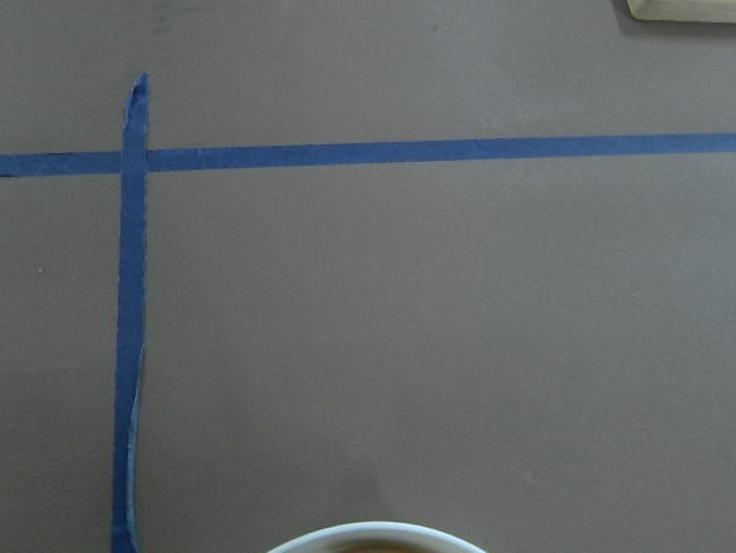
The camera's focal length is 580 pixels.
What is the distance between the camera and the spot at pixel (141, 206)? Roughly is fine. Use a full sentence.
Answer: The spot at pixel (141, 206) is at a depth of 23 centimeters.
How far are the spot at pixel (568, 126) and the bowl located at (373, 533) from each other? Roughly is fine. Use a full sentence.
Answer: A string stretched from the spot at pixel (568, 126) to the bowl located at (373, 533) would measure 20 centimeters.
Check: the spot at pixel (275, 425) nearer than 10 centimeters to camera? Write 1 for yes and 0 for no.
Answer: 0
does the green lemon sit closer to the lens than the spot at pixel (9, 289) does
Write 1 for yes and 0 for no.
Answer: There isn't a green lemon in this view.
